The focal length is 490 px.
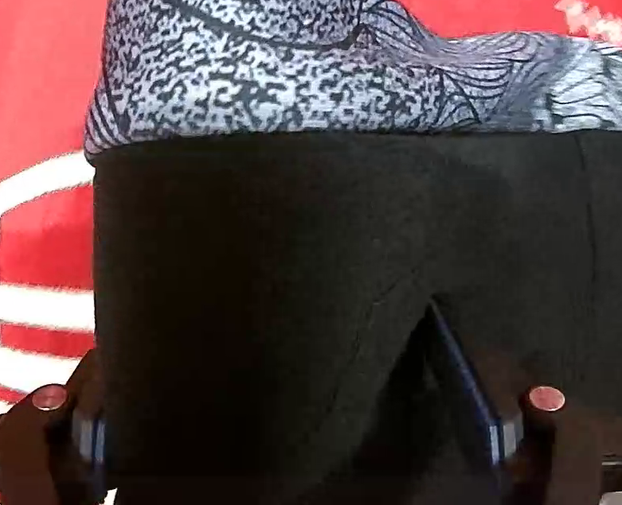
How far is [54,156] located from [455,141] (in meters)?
0.17

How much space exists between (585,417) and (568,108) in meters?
0.11

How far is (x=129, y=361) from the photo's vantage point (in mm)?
90

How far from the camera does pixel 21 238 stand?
0.612 ft

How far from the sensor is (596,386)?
0.442ft

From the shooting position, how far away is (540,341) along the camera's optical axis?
12.9 centimetres

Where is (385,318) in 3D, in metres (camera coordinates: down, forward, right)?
(0.015, 0.108, 0.017)

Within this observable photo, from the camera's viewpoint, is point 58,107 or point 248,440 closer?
point 248,440

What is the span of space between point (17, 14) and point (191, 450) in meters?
0.22

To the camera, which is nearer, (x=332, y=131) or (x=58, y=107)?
(x=332, y=131)

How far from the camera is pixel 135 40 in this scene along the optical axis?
0.308 feet

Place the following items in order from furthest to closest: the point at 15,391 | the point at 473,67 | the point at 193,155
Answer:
the point at 15,391 > the point at 473,67 > the point at 193,155

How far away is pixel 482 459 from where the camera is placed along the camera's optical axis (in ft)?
0.26

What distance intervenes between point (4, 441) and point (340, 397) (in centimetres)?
6.7

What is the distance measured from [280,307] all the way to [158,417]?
33 mm

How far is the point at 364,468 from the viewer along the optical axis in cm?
10.5

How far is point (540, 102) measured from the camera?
138 millimetres

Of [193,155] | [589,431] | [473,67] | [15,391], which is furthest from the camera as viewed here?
[15,391]

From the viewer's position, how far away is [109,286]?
0.309 feet

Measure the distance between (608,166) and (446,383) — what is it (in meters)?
0.10

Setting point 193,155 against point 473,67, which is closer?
point 193,155

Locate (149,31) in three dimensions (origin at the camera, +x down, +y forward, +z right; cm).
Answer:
(-4.6, 9.3, -3.5)

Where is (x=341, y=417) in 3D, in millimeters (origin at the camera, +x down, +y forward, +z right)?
(36, 103, 7)
